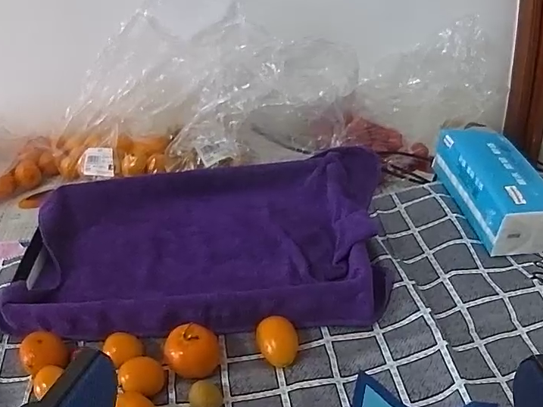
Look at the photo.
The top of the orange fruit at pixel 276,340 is two centimetres above the table.
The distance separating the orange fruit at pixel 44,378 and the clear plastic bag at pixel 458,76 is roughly fifty-seven centimetres.
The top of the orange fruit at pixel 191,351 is three centimetres above the table.
